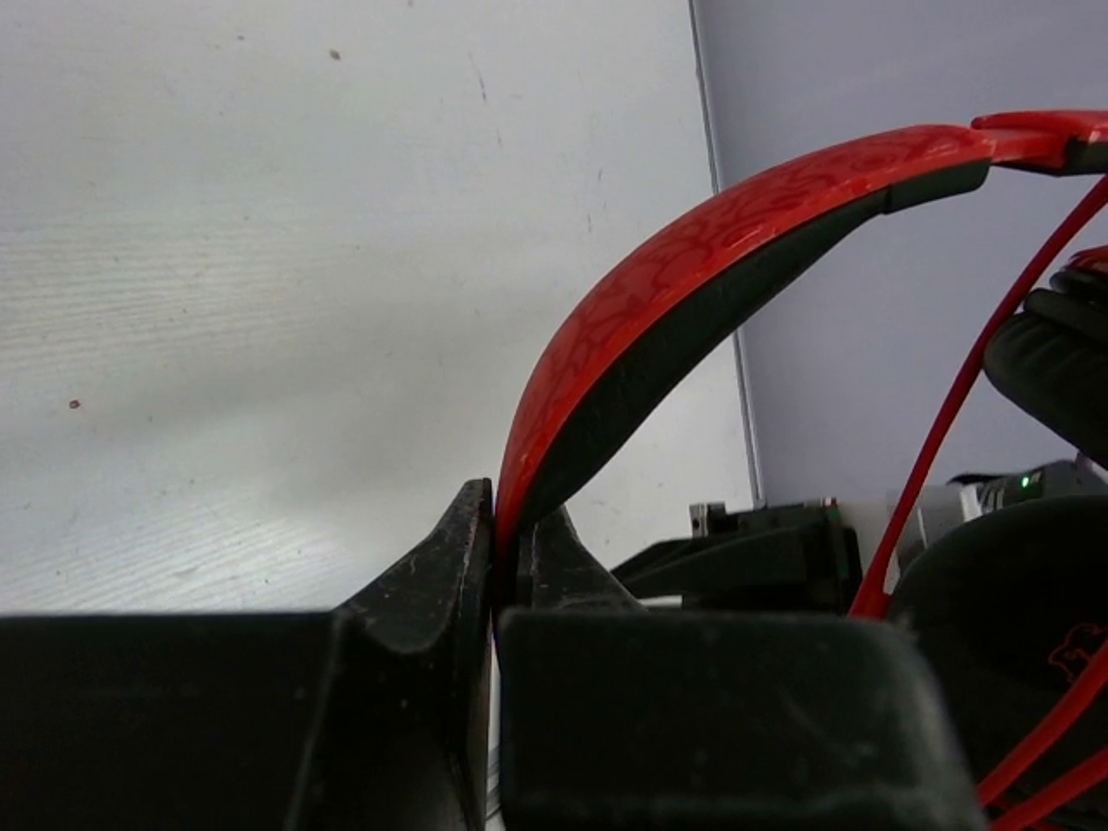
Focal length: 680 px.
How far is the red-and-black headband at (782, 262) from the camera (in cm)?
10.4
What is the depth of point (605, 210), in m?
0.57
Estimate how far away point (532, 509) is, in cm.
11.4
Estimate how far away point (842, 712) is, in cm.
3.2
